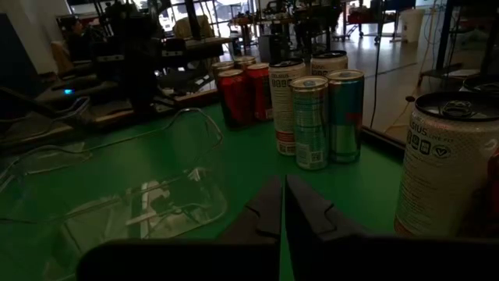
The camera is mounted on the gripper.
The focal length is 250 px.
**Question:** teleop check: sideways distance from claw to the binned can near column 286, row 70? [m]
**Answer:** right 0.040 meters

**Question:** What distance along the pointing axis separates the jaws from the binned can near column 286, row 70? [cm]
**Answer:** 28.5 centimeters

